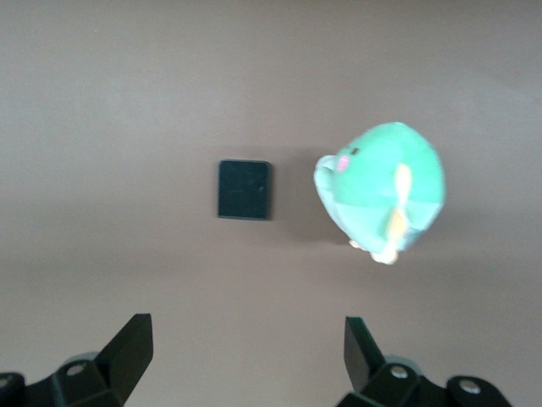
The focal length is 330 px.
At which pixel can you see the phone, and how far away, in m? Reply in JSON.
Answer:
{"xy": [244, 190], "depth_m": 0.472}

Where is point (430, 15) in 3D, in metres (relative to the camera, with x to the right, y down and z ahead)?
(0.203, -0.244, 0.419)

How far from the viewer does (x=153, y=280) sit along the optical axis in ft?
1.685

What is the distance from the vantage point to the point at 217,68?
0.452 meters

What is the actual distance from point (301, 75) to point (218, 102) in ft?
0.395

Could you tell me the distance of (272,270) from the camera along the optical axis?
1.625 feet

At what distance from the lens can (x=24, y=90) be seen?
1.572 feet

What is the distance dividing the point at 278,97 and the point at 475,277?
383 millimetres

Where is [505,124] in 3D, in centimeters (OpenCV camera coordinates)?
(31.0, -10.8, 43.4)

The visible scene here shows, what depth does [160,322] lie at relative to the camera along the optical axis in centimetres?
52.6

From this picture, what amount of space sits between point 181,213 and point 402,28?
397 millimetres

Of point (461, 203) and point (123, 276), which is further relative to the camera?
point (123, 276)

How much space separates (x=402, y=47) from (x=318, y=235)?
0.277 m

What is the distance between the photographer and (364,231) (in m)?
0.309

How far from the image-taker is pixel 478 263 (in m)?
0.467

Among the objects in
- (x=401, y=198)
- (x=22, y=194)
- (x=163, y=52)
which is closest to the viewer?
(x=401, y=198)

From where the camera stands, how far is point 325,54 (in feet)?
1.435
